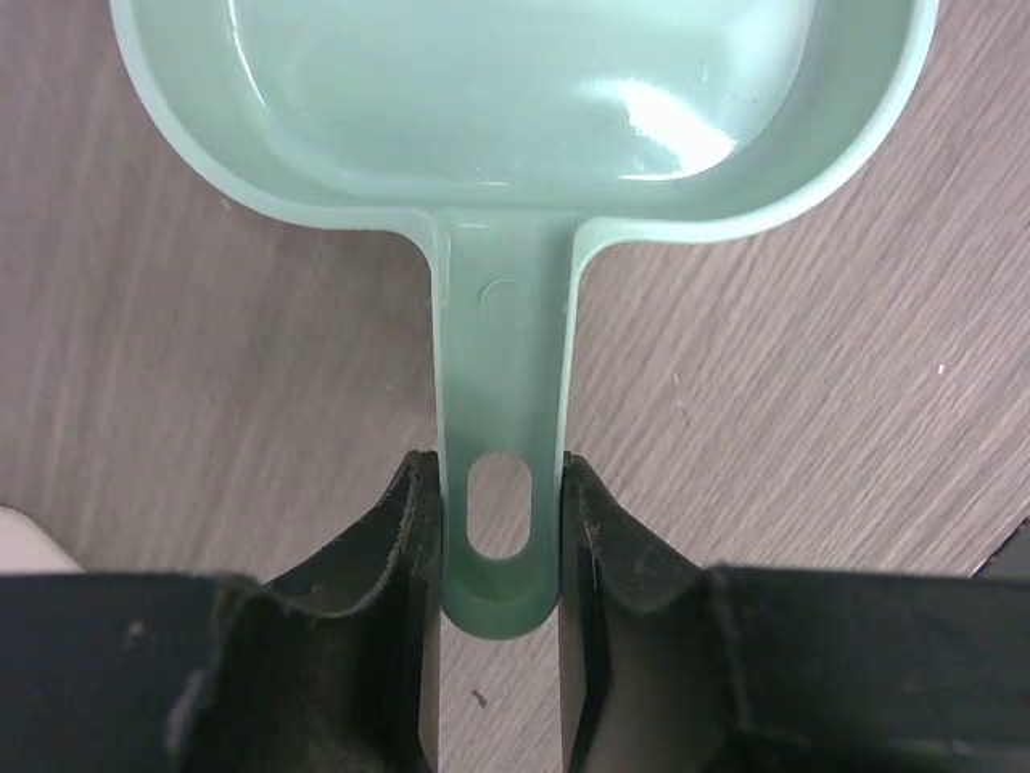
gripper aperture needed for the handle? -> 23 millimetres.
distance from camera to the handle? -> 107 millimetres.
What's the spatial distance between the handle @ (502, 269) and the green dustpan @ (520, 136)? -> 35 millimetres.
